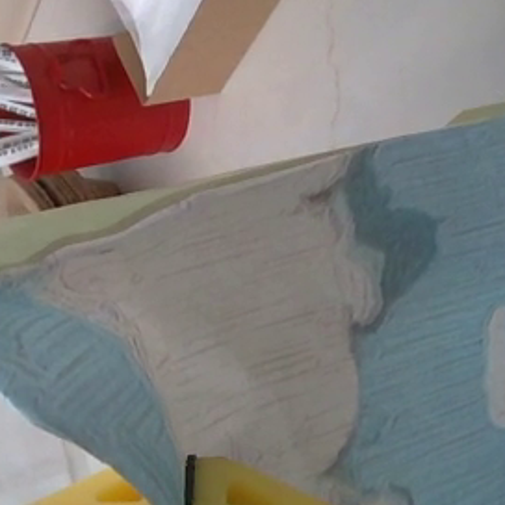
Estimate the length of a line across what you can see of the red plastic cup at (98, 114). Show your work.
Physical size ≈ 8.5 cm
Edge pixels: (92, 40), (102, 164)
Size in the image = √((102 − 92)² + (164 − 40)²) = 124 px
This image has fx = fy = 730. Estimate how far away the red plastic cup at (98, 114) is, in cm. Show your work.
Depth = focal length × physical size ÷ size in the image = 730 × 8.5 ÷ 124 = 50.0 cm
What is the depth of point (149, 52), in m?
0.46
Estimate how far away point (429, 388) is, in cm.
13.7
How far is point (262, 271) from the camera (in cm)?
12.2
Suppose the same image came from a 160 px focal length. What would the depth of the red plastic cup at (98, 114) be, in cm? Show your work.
Depth = focal length × physical size ÷ size in the image = 160 × 8.5 ÷ 124 = 11.0 cm
